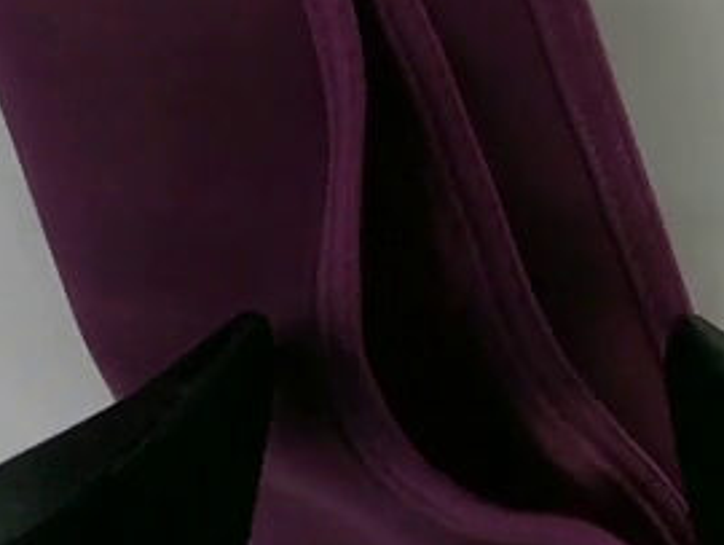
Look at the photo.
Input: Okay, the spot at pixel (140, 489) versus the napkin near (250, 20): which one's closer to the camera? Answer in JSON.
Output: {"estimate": "spot at pixel (140, 489)"}
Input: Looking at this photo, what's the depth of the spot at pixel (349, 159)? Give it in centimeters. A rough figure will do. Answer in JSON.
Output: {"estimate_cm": 15}
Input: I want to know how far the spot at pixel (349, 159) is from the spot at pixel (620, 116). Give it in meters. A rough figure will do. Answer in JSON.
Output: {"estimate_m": 0.04}
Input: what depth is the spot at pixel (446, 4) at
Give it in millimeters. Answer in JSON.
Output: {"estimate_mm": 149}
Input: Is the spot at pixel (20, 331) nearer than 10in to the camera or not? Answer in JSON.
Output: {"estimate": true}
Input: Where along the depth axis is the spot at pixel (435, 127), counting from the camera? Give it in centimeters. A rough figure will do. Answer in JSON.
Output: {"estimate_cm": 15}
